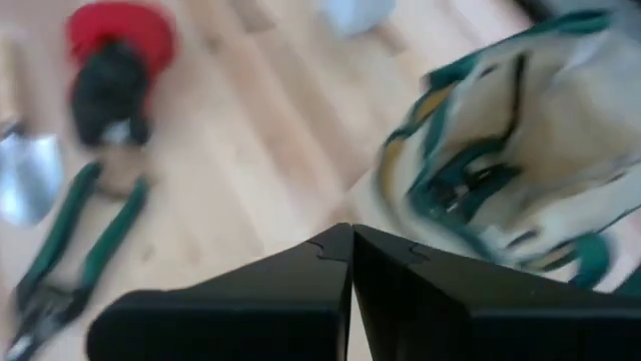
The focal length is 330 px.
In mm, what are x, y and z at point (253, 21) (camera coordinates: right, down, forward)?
(-72, -173, 348)

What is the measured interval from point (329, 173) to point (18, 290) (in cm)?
24.4

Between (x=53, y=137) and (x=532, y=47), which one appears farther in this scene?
(x=53, y=137)

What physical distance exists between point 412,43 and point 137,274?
0.363 meters

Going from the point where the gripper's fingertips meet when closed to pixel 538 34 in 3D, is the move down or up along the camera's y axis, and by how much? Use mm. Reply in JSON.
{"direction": "up", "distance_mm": 121}

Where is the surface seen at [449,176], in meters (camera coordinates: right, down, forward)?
(0.124, -0.006, 0.315)

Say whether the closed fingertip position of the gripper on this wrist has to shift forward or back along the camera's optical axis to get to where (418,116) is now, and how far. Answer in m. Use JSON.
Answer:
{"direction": "forward", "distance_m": 0.101}

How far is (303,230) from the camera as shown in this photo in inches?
11.03

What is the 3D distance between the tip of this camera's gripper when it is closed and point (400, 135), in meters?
0.117

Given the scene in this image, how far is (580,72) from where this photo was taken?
242 mm

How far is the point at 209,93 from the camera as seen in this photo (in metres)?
0.308

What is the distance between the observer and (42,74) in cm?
28.4

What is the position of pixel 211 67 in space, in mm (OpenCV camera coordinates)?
(-107, -113, 319)

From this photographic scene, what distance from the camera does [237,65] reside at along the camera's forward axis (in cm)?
32.5

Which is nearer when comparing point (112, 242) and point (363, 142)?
point (112, 242)

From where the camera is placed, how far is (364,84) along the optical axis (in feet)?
1.134

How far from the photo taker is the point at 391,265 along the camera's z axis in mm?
69

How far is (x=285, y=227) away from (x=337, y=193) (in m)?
0.056

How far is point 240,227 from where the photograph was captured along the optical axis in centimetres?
27.1

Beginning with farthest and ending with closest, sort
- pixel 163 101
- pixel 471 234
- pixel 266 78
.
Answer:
pixel 266 78 → pixel 163 101 → pixel 471 234

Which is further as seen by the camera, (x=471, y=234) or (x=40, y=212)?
(x=40, y=212)

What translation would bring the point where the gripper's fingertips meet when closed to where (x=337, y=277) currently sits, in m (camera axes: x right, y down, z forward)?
(-0.008, -0.003, -0.056)

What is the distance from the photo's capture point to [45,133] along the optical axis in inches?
10.53

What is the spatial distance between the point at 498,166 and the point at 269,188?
227mm

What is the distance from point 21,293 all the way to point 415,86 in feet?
1.256

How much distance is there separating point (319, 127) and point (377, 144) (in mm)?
59

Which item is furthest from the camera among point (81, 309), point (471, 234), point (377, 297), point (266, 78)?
point (266, 78)
